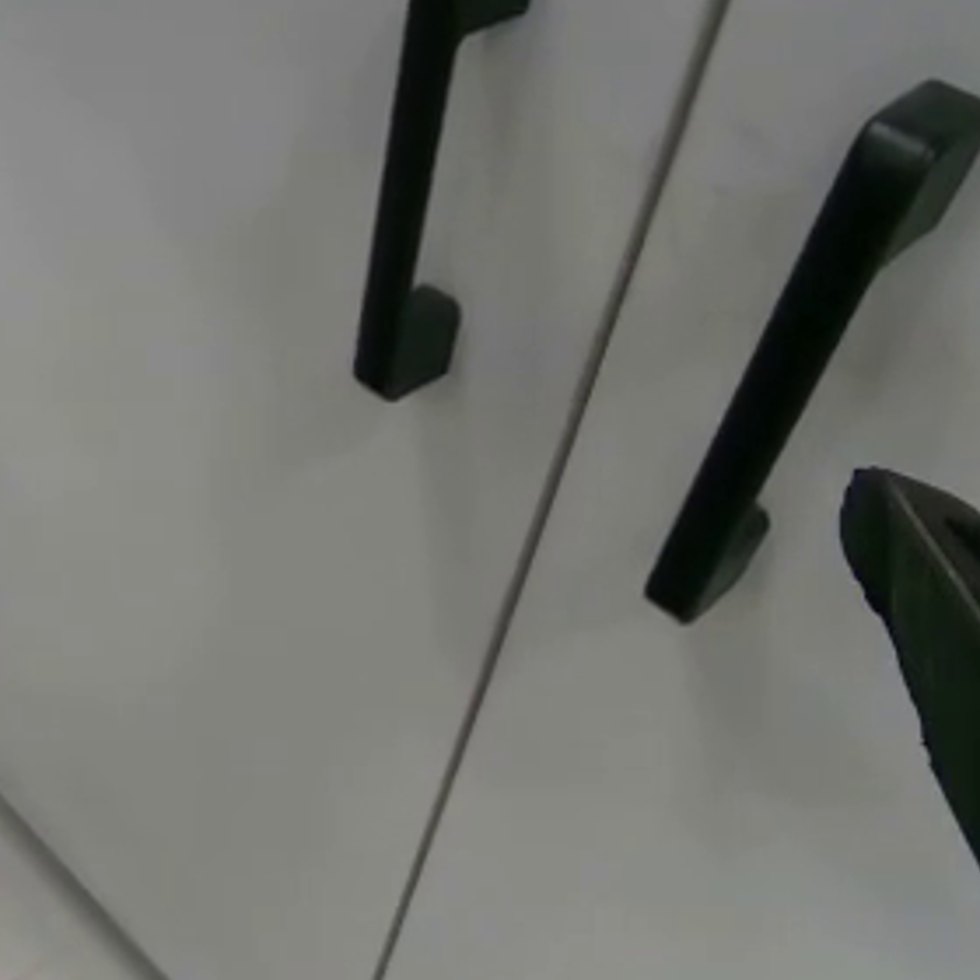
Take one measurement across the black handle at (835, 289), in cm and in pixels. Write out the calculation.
True size ≈ 10.3 cm
Endpoints: (658, 607), (949, 88)
Size in pixels = √((949 − 658)² + (607 − 88)²) = 595 px
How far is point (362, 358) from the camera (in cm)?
25.4
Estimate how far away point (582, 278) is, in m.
0.233
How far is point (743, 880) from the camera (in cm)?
27.9
